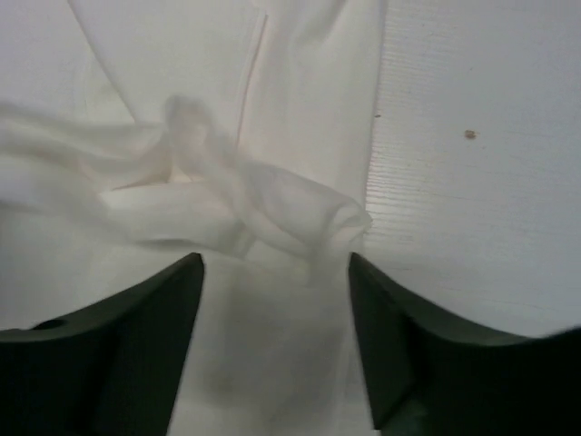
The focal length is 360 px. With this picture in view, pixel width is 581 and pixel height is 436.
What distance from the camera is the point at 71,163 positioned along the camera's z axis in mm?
216

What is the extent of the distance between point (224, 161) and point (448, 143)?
132 mm

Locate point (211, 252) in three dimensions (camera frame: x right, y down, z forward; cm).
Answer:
(-4.7, 1.7, 21.2)

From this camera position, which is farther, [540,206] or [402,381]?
[540,206]

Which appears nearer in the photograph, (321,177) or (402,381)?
(402,381)

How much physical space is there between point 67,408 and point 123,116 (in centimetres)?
19.1

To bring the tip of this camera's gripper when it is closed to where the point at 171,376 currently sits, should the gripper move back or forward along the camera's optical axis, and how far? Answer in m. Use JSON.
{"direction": "back", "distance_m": 0.040}

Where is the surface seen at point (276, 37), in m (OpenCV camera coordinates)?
(-0.009, -0.111, 0.211)

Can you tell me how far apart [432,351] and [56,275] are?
0.228 meters

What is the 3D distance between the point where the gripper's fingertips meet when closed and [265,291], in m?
0.067

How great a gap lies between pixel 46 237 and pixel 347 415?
0.211 metres

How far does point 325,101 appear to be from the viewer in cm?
21.0

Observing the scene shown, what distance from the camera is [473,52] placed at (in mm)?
207

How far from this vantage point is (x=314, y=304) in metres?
0.210

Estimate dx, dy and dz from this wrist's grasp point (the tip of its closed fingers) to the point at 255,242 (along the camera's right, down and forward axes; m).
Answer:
(-0.015, -0.006, 0.062)

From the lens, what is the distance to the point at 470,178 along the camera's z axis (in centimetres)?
20.7

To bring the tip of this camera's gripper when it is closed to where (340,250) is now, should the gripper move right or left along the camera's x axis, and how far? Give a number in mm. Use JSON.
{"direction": "right", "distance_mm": 36}

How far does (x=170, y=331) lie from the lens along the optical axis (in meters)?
0.108

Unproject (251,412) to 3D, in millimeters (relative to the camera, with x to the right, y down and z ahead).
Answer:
(-23, 113, 211)

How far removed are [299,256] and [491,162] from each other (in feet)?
0.413

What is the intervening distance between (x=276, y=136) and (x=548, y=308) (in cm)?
18.9

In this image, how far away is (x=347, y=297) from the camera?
0.687ft

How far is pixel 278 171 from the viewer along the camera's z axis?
21.0cm

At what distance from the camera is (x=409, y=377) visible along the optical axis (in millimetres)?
74
